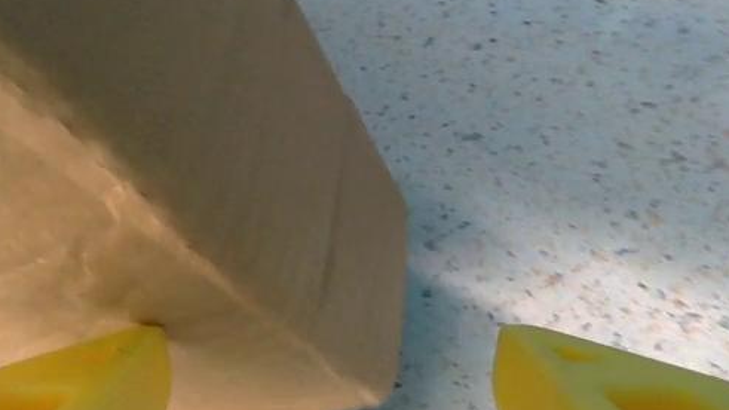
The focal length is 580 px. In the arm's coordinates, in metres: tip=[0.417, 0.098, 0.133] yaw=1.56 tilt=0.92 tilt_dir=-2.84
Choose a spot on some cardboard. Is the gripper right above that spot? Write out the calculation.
Cardboard: pixel (103, 131)
Where the gripper would land: (461, 368)
Error right in the picture ≈ -0.008 m
Error up in the picture ≈ 0.022 m
Picture right, in the arm's axes = (cos(yaw), sin(yaw)) = (cos(1.56), sin(1.56)) = (0.011, 1.000)
Picture up, in the arm's axes = (-sin(yaw), cos(yaw)) = (-1.000, 0.011)
Move = error right × picture right + error up × picture up = -0.008 × (0.011, 1.000) + 0.022 × (-1.000, 0.011) = (-0.022, -0.008) m
Target = tip + move = (0.417, 0.098) + (-0.022, -0.008) = (0.395, 0.090) m
Length of the move = √((-0.022)² + (-0.008)²) = 0.023 m
Lined up (within 0.02 m)? 0.023 ≥ 0.02, so no
